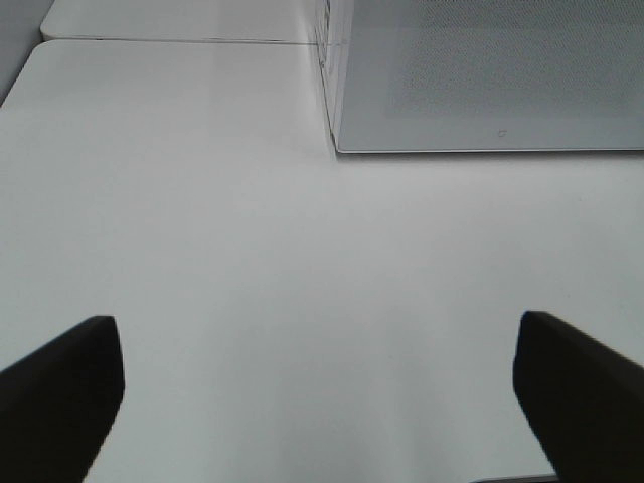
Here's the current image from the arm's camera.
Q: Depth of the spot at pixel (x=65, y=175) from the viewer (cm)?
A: I'd estimate 49.7cm.
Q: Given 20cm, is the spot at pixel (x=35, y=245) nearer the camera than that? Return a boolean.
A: False
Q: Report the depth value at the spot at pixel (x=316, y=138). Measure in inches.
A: That's 22.1in.
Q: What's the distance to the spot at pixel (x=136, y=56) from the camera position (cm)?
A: Close to 64.9cm.
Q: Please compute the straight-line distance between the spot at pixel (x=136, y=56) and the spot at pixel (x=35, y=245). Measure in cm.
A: Straight line: 31.6cm.
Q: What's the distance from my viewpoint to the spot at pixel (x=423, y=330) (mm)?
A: The depth is 404mm.
